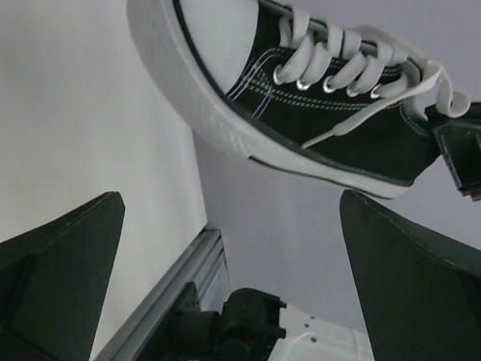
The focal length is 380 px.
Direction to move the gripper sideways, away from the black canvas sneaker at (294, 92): left.
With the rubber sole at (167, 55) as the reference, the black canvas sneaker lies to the right in the picture.
